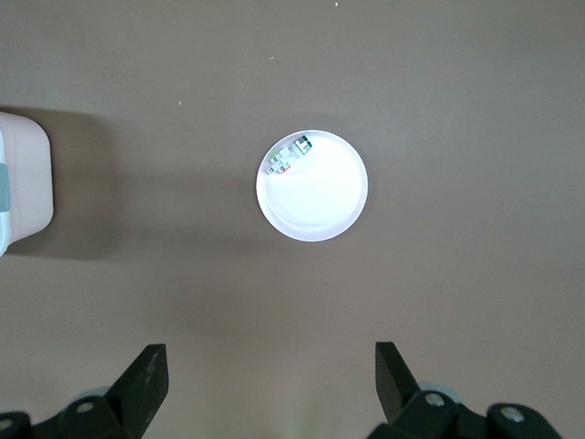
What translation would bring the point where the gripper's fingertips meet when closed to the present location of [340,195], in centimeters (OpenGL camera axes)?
(8.9, 10.3, -43.9)

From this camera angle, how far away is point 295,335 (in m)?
0.659

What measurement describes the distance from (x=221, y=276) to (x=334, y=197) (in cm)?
24.6

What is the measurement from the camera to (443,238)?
61.7 cm

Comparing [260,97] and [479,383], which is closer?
[260,97]

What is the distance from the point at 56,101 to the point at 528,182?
806 millimetres

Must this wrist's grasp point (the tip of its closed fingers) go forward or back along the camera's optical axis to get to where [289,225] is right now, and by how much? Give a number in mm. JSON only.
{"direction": "forward", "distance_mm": 447}

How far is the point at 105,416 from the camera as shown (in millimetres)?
100

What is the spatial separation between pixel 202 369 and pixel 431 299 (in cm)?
45.2

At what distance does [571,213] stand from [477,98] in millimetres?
261

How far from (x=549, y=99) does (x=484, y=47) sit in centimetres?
13.7

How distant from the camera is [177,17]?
55.6 centimetres

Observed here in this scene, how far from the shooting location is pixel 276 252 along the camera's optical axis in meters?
0.628

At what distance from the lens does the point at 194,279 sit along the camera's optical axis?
25.25 inches

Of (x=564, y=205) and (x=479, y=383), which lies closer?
(x=564, y=205)

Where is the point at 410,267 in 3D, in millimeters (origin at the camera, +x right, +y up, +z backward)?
(207, -83, -628)

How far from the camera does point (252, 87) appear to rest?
0.574 metres

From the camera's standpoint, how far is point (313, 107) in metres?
0.579

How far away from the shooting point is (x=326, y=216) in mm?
609

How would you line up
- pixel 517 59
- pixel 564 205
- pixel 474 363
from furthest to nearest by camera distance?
pixel 474 363, pixel 564 205, pixel 517 59

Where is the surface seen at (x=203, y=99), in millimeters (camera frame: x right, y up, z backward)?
(-150, 200, -580)

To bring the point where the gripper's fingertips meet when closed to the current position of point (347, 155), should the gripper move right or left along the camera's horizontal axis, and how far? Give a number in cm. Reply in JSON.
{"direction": "right", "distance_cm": 9.9}

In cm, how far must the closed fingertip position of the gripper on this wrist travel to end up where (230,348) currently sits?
54.6

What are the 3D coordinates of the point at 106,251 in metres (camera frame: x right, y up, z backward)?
(-0.339, -0.056, -0.634)

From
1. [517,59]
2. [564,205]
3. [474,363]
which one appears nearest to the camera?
[517,59]

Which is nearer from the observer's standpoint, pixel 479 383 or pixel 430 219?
pixel 430 219

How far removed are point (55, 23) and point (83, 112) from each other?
139 mm
